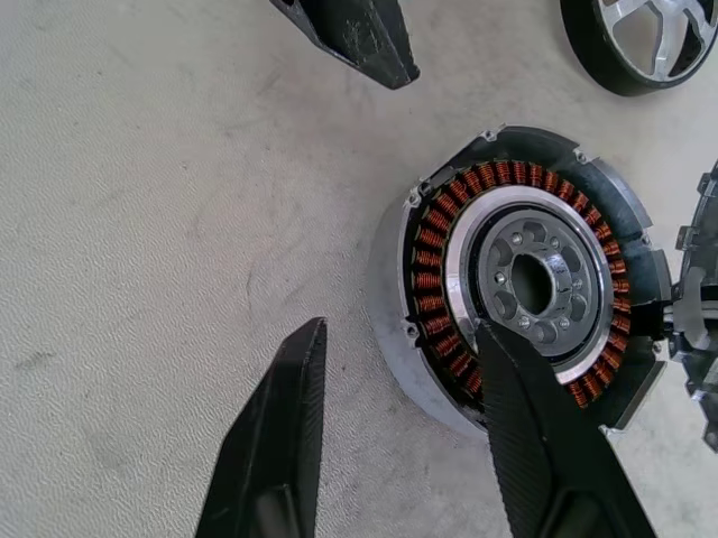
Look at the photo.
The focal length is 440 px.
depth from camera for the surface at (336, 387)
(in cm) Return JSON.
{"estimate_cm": 12.6}

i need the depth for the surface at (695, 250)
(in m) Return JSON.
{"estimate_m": 0.127}

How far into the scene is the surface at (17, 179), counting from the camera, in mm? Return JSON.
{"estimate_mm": 114}

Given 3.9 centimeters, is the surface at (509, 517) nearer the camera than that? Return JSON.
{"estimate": false}

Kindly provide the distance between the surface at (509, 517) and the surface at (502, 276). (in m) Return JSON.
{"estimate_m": 0.070}

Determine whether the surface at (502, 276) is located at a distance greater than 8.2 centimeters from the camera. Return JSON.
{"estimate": true}

